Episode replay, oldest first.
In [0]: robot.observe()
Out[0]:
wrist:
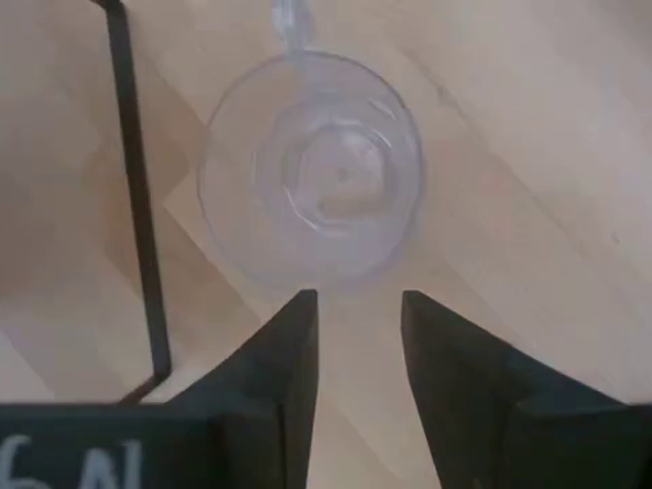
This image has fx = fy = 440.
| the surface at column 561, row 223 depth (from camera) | 0.21 meters |
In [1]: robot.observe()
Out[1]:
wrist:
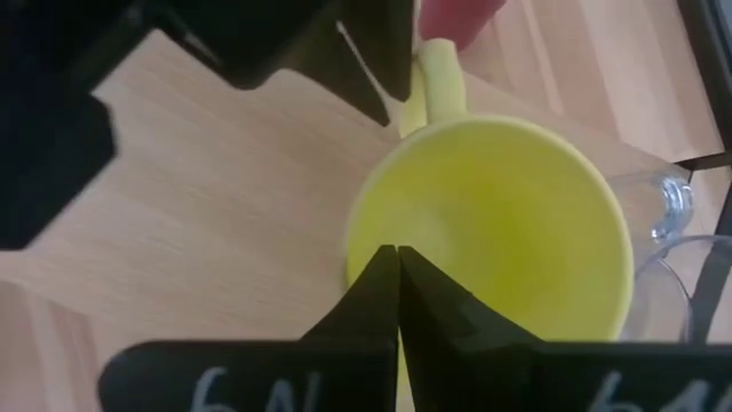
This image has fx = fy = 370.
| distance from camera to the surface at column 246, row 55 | 0.08 meters |
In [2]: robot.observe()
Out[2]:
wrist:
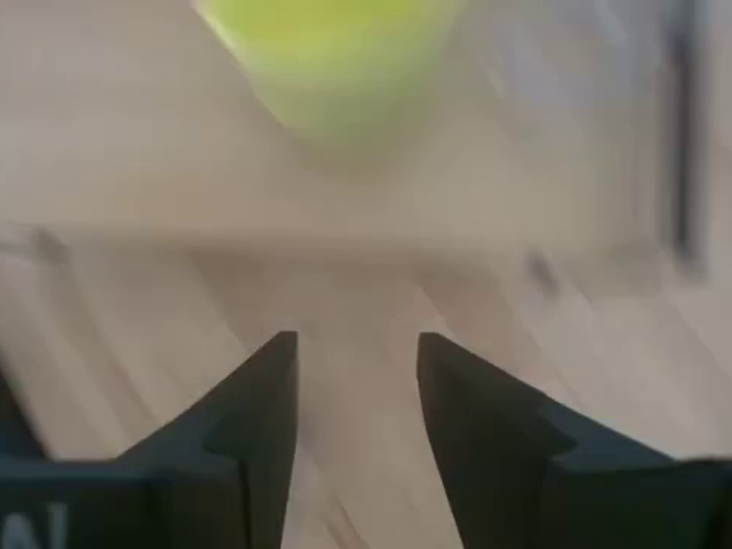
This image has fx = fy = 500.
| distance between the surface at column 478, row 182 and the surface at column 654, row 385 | 0.24 meters |
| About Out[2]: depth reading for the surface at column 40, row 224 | 0.25 meters |
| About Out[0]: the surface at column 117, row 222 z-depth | 0.25 meters |
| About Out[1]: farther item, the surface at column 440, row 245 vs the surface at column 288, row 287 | the surface at column 288, row 287 |
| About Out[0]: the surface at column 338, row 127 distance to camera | 0.22 meters |
